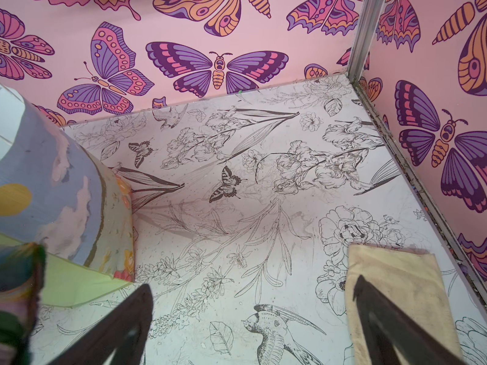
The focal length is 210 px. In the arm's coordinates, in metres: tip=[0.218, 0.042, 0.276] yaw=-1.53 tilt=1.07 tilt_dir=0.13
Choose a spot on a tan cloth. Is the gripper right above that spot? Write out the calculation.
Tan cloth: at (403, 274)
Where the gripper would land: (281, 320)
Gap right in the image ≈ 0.187 m
Gap up in the image ≈ 0.055 m
Image right, in the arm's axes = (cos(yaw), sin(yaw)) = (cos(-1.53), sin(-1.53)) = (0.041, -0.999)
Image up, in the arm's axes = (-sin(yaw), cos(yaw)) = (0.999, 0.041)
Move = gap right × image right + gap up × image up = 0.187 × (0.041, -0.999) + 0.055 × (0.999, 0.041) = (0.063, -0.185) m
Target = tip + move = (0.218, 0.042) + (0.063, -0.185) = (0.281, -0.143) m
Distance to move = √(0.063² + (-0.185)²) = 0.195 m
Lined up (within 0.02 m)? 0.195 ≥ 0.02, so no
